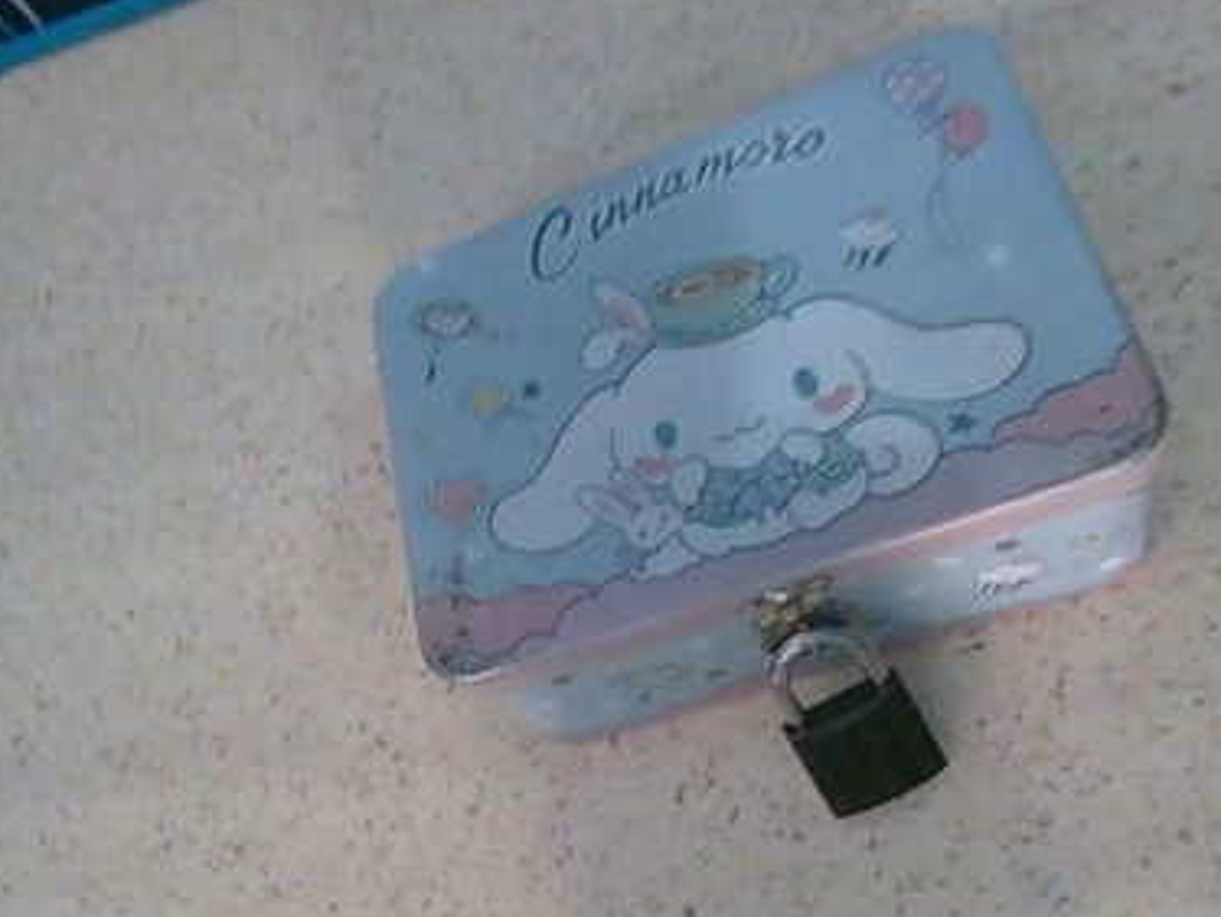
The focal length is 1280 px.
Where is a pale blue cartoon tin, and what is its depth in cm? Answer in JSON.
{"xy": [824, 344], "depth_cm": 29.8}
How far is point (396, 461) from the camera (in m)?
0.34
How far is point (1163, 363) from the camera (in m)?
0.34
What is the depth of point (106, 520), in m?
0.49
